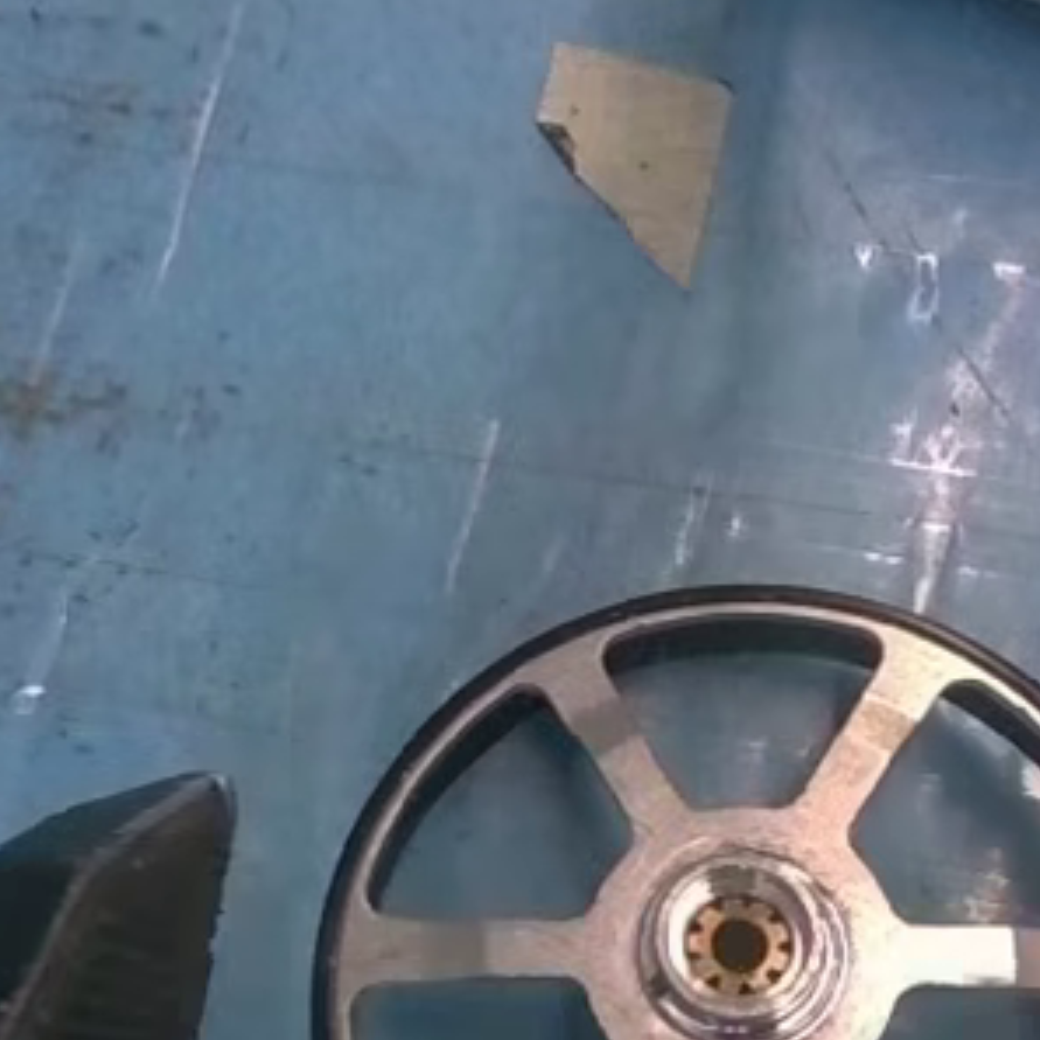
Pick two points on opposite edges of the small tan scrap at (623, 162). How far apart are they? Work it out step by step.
Actual size: about 2.1 cm
Edges: (556, 146), (712, 185)
Size in the image = sqrt((712 - 556)^2 + (185 - 146)^2) = 161 px
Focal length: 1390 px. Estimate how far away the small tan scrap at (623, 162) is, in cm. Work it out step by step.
Distance from the camera = focal length * actual size / size in the image = 1390 * 2.1 / 161 = 18.1 cm
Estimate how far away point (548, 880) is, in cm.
16.5
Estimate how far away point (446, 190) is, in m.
0.183
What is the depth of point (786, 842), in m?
0.145
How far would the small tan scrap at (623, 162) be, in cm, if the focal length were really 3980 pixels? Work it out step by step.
Distance from the camera = focal length * actual size / size in the image = 3980 * 2.1 / 161 = 51.9 cm
